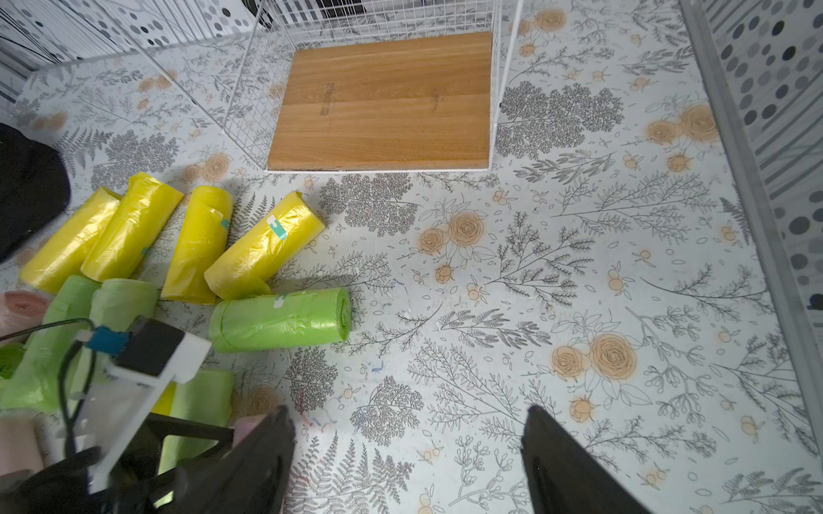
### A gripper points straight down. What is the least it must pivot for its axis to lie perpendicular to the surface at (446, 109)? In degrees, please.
1 deg

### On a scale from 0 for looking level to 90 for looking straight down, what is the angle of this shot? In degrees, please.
71 deg

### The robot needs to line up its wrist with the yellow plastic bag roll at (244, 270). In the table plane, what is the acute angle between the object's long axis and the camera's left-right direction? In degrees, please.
44 deg

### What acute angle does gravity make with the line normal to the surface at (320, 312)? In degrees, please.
3 deg

